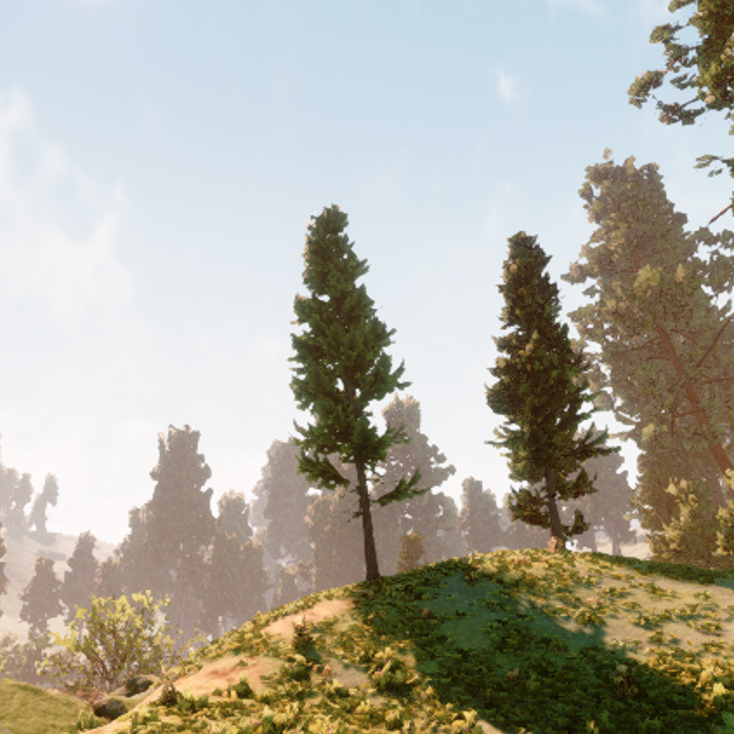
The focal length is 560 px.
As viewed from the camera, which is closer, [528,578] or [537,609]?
[537,609]

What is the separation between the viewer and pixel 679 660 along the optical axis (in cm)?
1242

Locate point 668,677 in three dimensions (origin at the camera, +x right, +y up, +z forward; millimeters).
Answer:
(6632, -6843, 11613)

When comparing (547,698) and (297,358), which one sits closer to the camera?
(547,698)

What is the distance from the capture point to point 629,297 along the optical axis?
5991 centimetres

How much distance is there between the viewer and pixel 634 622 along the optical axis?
569 inches

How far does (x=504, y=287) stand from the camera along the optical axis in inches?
1152

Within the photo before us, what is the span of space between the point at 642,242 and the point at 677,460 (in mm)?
26733

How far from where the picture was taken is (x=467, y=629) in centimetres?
1459

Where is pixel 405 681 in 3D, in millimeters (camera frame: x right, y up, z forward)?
(892, -7332, 12095)

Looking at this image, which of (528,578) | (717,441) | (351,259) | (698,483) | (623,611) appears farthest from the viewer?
(717,441)

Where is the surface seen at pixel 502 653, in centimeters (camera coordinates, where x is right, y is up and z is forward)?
(343, -727, 1332)

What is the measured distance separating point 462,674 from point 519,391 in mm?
15201

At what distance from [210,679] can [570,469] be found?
25.8 m

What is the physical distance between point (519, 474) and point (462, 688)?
23.0m

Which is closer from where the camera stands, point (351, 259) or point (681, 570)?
point (681, 570)

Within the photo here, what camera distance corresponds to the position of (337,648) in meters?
13.8

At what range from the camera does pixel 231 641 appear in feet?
48.9

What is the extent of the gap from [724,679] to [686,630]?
307 cm

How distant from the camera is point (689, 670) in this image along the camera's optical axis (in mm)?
11815

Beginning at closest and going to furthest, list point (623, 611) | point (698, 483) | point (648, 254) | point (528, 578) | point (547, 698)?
point (547, 698), point (623, 611), point (528, 578), point (698, 483), point (648, 254)

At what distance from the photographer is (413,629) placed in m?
14.6

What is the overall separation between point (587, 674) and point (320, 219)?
2096 centimetres
